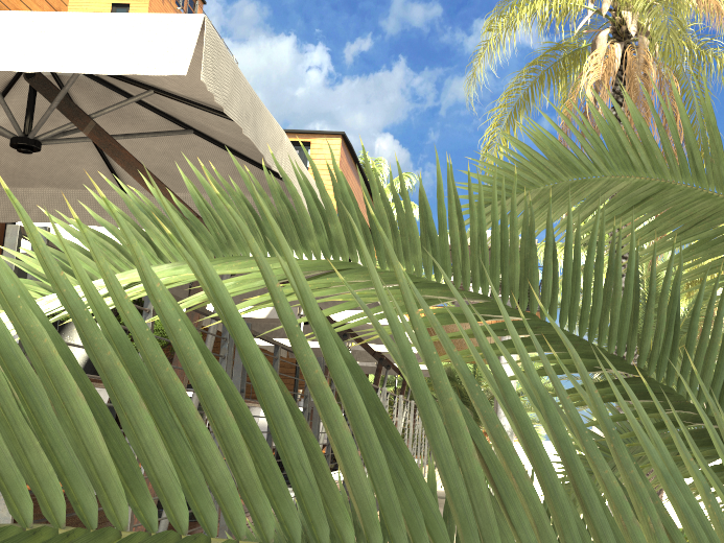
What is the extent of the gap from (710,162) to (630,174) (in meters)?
0.28

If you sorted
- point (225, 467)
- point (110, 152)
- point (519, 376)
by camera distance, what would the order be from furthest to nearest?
point (110, 152) > point (519, 376) > point (225, 467)

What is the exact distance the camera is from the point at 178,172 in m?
5.21

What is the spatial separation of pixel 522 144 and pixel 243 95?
1153mm

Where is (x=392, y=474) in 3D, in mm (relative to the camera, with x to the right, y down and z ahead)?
(21, 141, 642)

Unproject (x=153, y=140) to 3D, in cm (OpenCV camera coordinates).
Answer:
(-110, -69, 495)

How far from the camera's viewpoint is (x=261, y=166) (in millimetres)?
5037

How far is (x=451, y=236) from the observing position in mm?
1649

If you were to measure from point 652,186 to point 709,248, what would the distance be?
331mm

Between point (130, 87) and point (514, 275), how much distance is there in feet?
10.8

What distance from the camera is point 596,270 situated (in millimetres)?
1576

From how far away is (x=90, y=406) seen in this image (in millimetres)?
613

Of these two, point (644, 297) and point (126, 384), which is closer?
point (126, 384)

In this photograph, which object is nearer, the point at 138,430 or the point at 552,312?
the point at 138,430

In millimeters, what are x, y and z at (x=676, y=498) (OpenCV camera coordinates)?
(261, 189, 757)

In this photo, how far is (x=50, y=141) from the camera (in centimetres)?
435

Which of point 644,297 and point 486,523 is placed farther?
point 644,297

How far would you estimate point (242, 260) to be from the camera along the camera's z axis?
1.68m

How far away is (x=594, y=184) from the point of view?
8.49 ft

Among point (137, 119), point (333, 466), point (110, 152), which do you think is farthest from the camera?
point (333, 466)

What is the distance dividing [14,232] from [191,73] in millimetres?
1866

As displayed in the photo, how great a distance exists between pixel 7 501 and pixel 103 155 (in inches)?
188

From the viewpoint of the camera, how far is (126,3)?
102ft
